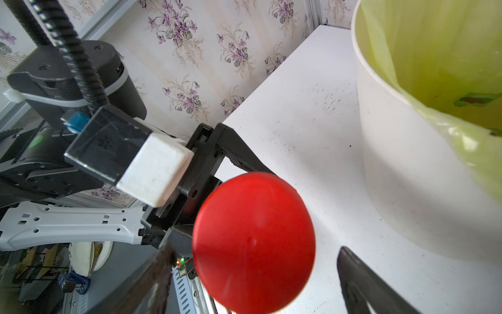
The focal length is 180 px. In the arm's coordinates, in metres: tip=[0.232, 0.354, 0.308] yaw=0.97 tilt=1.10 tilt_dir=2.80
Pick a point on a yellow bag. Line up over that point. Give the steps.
Yellow bag: pixel (434, 52)
Going straight down, the gripper lands at: (253, 256)
Error right in the image ≈ 0.200 m
Error up in the image ≈ 0.217 m
Image right, in the arm's axes = (cos(yaw), sin(yaw)) = (cos(0.97), sin(0.97)) = (0.565, 0.825)
Image up, in the arm's axes = (-sin(yaw), cos(yaw)) = (-0.825, 0.565)
Move = error right × image right + error up × image up = 0.200 × (0.565, 0.825) + 0.217 × (-0.825, 0.565) = (-0.066, 0.288) m
New position = tip + move = (0.232, 0.354) + (-0.066, 0.288) = (0.166, 0.642) m
Distance to move = √((-0.066)² + 0.288²) = 0.295 m
Lined up to begin with (within 0.02 m)? 0.295 ≥ 0.02, so no
